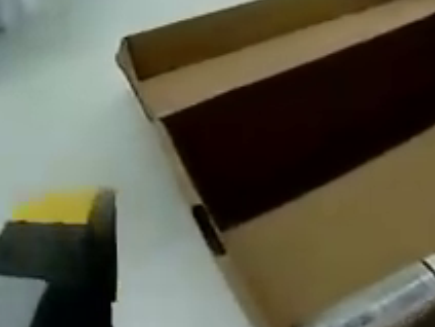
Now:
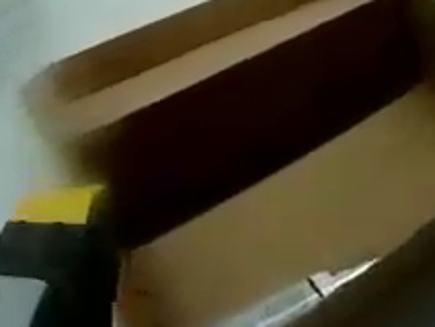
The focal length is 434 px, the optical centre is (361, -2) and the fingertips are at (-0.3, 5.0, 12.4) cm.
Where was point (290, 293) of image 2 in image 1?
[406, 273]
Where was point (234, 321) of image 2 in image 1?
[346, 304]
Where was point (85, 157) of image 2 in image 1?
[165, 136]
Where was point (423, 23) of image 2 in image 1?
out of view
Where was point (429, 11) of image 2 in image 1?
out of view
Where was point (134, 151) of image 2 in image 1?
[216, 134]
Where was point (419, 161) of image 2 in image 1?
out of view
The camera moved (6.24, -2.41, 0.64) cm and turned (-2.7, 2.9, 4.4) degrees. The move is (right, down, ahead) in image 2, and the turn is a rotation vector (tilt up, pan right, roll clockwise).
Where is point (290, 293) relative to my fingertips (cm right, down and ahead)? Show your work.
Match in image 1: (406, 273)
Lens distortion: too large to triangulate
Depth by eye ≈ 19.5 cm
Right of the camera ≈ -3.9 cm
Down from the camera ≈ 16.1 cm
From the fingertips = (right, down, depth) − fingertips = (-3.9, 16.1, 19.5) − (-0.3, 5.0, 12.4) = (-3.6, 11.1, 7.1) cm
Is that point where the fingertips would close? no
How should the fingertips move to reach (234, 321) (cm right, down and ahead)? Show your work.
Match in image 1: (346, 304)
Lens distortion: too large to triangulate
Depth by eye ≈ 17.7 cm
Right of the camera ≈ -6.8 cm
Down from the camera ≈ 17.3 cm
From the fingertips = (right, down, depth) − fingertips = (-6.8, 17.3, 17.7) − (-0.3, 5.0, 12.4) = (-6.5, 12.3, 5.3) cm
Is that point where the fingertips would close? no
